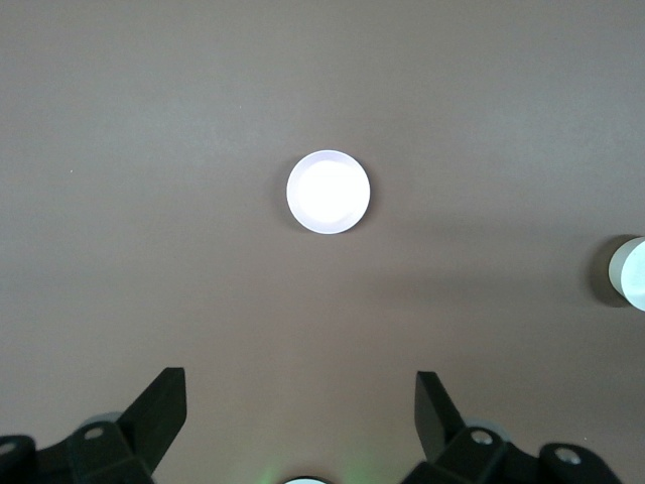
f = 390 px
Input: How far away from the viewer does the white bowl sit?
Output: 59.7 cm.
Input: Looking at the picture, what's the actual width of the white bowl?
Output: 12.5 cm.
